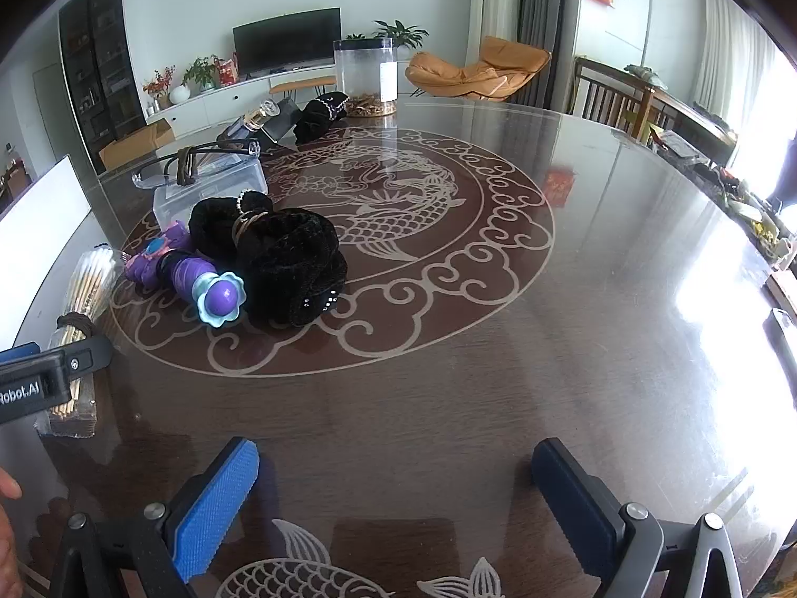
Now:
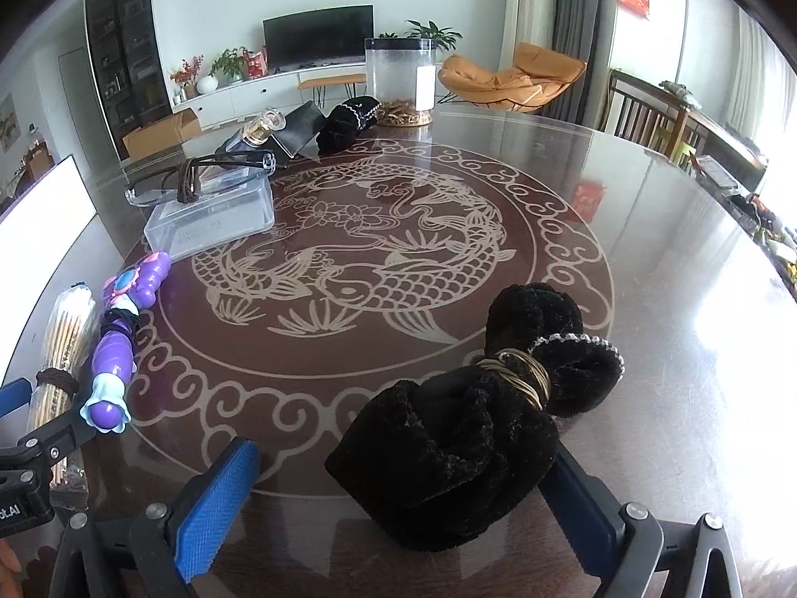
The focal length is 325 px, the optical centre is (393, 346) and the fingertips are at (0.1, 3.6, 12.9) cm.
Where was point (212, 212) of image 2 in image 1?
[211, 189]
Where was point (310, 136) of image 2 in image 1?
[288, 127]
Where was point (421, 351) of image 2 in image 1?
[387, 266]
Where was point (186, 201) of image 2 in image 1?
[185, 184]
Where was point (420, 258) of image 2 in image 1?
[385, 208]
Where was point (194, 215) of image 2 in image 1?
[196, 192]
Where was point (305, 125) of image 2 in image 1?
[285, 117]
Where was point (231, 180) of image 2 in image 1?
[223, 164]
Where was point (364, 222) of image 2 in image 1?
[339, 187]
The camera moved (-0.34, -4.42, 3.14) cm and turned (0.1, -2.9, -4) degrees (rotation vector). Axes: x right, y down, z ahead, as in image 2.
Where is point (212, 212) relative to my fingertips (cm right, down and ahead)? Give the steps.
Match in image 1: (211, 189)
Lens distortion: too large to triangulate
Depth ≈ 16.7 cm
Right of the camera ≈ -11.3 cm
Down from the camera ≈ -8.3 cm
From the fingertips = (right, down, depth) − fingertips = (-11.3, -8.3, 16.7) − (0.1, 3.6, 12.9) = (-11.4, -11.9, 3.8) cm
Would the fingertips close on that exact spot? no
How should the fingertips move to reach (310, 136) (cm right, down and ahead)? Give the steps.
Match in image 1: (288, 127)
Lens distortion: too large to triangulate
Depth ≈ 22.8 cm
Right of the camera ≈ -7.1 cm
Down from the camera ≈ -17.9 cm
From the fingertips = (right, down, depth) − fingertips = (-7.1, -17.9, 22.8) − (0.1, 3.6, 12.9) = (-7.2, -21.5, 9.9) cm
Would the fingertips close on that exact spot? no
